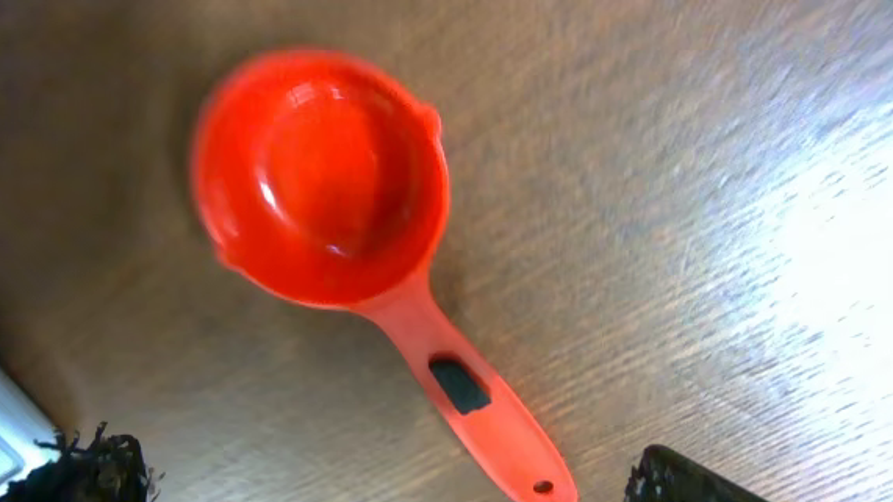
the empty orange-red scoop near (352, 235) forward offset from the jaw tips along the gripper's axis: 7 cm.
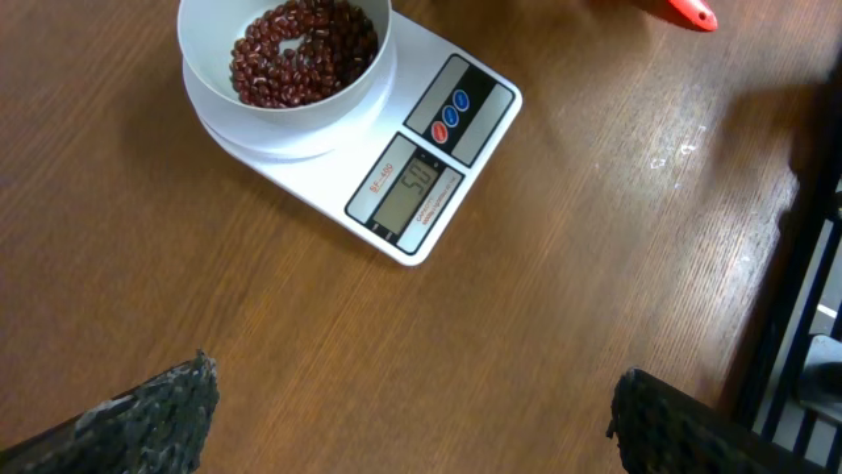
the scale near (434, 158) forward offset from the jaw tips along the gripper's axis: 22 cm.
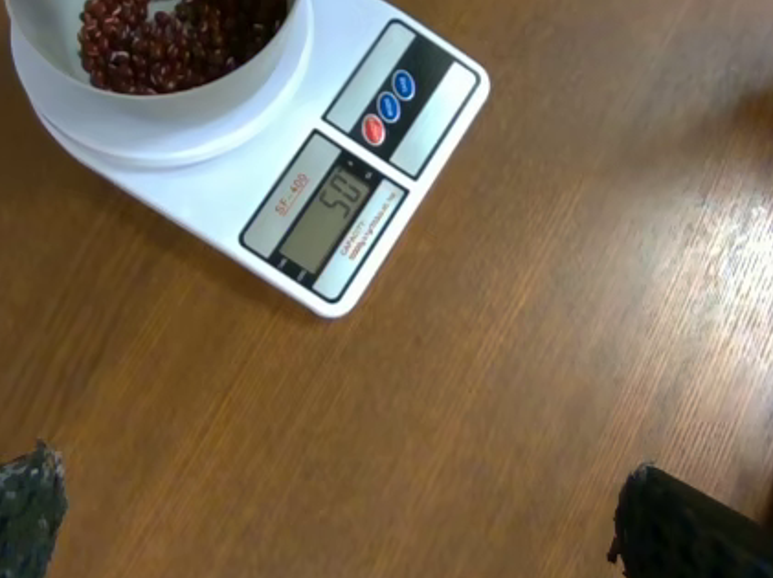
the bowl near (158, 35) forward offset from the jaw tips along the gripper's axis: 22 cm.
